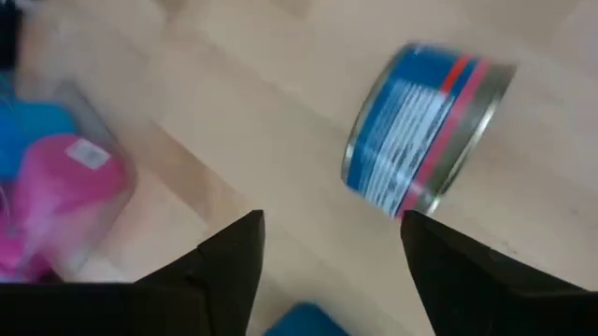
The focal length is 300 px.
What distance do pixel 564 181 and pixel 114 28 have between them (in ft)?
1.30

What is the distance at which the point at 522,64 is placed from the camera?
176 millimetres

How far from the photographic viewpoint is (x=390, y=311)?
23.0cm

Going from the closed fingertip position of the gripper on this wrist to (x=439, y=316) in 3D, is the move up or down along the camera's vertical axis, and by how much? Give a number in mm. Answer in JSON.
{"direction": "down", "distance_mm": 21}

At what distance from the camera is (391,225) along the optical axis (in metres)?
0.22

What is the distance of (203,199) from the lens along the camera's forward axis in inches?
11.45

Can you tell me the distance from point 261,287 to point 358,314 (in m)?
0.09

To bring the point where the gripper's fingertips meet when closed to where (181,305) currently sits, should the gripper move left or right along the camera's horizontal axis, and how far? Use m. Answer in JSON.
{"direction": "left", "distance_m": 0.030}

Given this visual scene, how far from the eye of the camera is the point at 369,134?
143 mm

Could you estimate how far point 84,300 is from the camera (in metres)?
0.04

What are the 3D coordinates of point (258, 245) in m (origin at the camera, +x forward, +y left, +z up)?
(0.094, 0.013, -0.023)

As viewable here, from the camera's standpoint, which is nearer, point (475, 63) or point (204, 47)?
point (475, 63)

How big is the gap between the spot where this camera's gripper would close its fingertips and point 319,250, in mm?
146

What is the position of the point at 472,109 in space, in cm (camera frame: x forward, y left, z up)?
(12.6, -7.2, 2.5)

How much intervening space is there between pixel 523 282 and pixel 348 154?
99 millimetres

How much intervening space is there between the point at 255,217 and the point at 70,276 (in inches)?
17.31

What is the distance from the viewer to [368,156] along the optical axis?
0.14 meters

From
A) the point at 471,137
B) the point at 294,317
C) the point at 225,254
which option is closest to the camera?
the point at 225,254

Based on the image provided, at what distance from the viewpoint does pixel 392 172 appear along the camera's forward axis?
0.14 meters

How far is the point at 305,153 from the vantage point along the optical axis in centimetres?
24.1

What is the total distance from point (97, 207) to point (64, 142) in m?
0.08

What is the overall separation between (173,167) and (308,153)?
147 mm

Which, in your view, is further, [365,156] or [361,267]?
[361,267]

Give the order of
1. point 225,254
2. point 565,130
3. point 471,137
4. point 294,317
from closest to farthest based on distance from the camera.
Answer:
point 225,254 < point 471,137 < point 565,130 < point 294,317

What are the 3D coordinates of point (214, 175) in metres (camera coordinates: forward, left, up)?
(0.282, 0.081, -0.005)

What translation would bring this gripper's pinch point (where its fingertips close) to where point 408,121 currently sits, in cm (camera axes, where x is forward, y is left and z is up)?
(2.5, -3.8, 4.1)

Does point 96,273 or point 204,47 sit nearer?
point 204,47
